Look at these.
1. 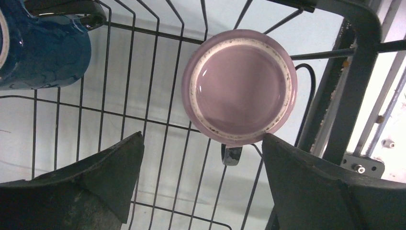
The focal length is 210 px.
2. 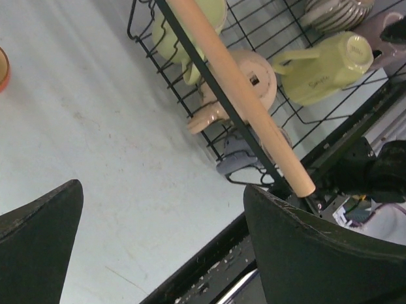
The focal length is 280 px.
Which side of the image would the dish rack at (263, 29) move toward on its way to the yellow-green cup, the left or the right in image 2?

right

